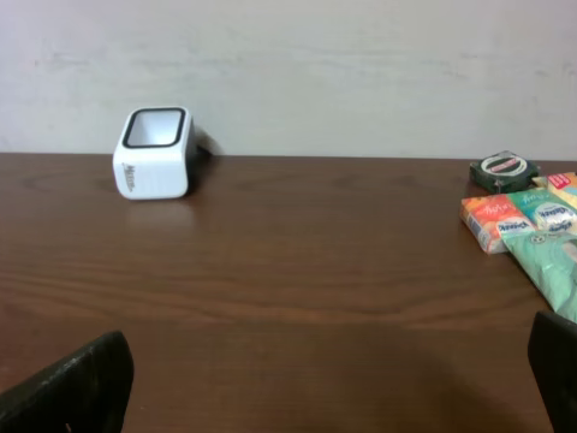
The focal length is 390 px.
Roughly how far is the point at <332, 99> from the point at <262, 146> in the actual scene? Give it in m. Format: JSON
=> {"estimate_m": 0.130}
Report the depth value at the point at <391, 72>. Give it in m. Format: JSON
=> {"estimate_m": 0.527}
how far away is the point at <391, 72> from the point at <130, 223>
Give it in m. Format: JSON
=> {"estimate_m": 0.390}
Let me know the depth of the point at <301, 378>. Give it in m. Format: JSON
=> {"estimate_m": 0.279}
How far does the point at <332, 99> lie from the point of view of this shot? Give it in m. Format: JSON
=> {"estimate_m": 0.559}
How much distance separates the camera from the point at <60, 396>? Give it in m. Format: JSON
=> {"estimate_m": 0.071}
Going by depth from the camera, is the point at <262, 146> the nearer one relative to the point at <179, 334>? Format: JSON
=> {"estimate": false}
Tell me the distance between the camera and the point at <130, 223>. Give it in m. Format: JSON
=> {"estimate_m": 0.472}
